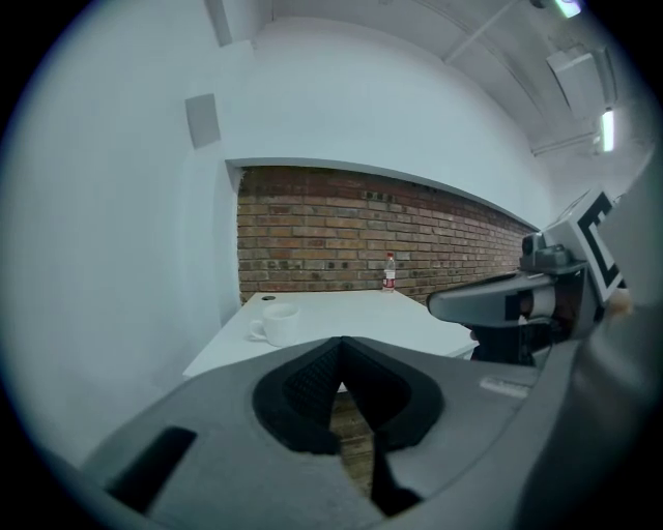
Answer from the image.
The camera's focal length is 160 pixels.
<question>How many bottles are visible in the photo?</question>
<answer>One bottle.</answer>
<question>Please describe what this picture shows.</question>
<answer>A wide-angle view from a gripper shows a white table bearing a white mug, a bottle with a red cap and a small dark object, with white walls and a brick section behind it.</answer>
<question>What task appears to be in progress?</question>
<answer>A gripper appears to be facing a table with objects on it, possibly in preparation for handling one, although the exact task is unclear.</answer>
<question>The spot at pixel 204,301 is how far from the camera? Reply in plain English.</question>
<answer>Approximately 55.5 cm.</answer>
